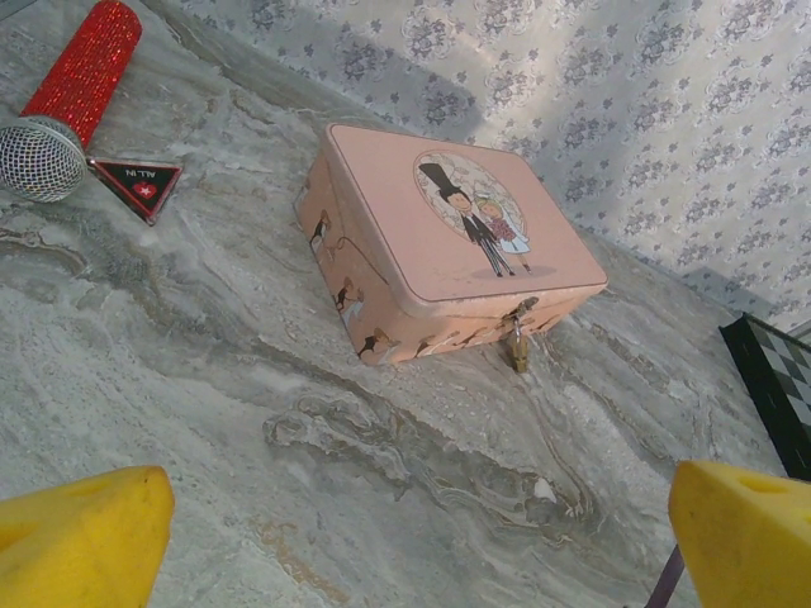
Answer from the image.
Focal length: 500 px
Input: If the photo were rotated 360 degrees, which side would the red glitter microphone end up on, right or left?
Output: left
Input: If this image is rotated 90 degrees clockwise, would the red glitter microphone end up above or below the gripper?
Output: above
